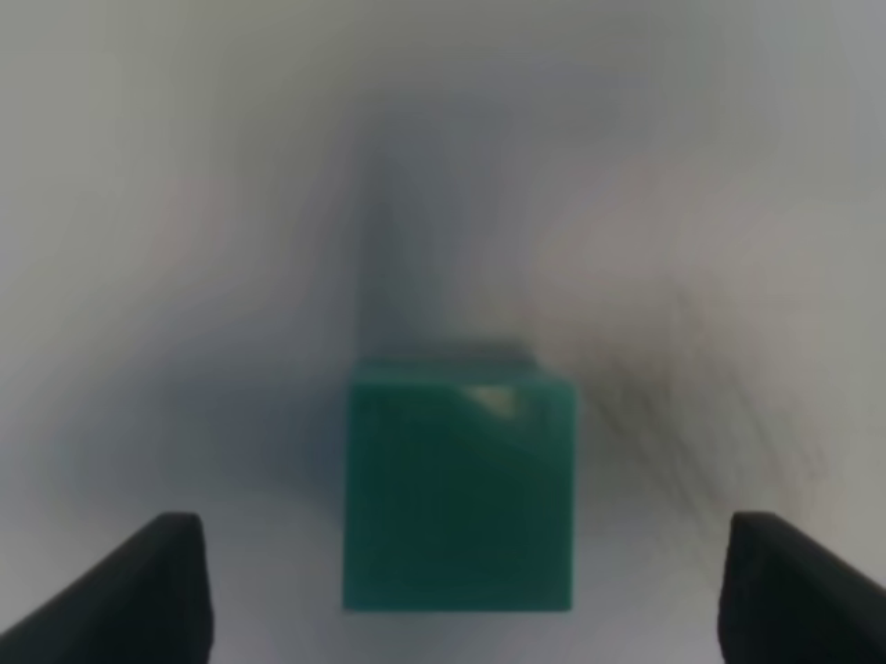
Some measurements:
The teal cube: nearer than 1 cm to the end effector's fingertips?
no
